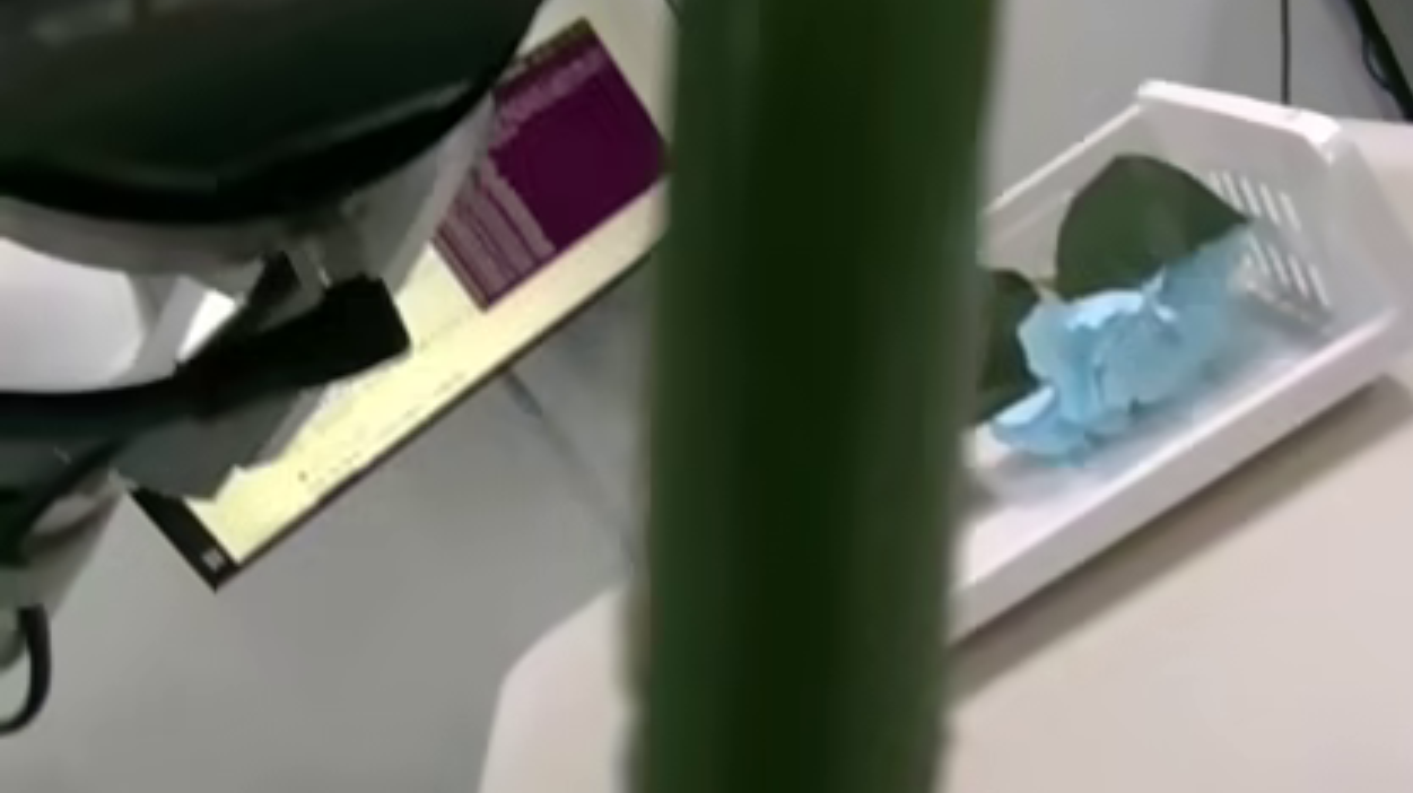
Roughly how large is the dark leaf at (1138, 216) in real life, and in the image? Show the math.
Actual size: about 7.9 cm
Edge pixels: (1059, 262), (1197, 183)
Size in the image = sqrt((1197 - 1059)^2 + (262 - 183)^2) = 159 px
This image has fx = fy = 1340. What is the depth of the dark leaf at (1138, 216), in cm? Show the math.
Distance from the camera = focal length * actual size / size in the image = 1340 * 7.9 / 159 = 66.6 cm
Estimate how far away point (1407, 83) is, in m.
2.247
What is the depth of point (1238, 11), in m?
2.273
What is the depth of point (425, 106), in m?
0.142
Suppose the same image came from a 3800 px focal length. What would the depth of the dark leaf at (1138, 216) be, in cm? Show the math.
Distance from the camera = focal length * actual size / size in the image = 3800 * 7.9 / 159 = 188.8 cm
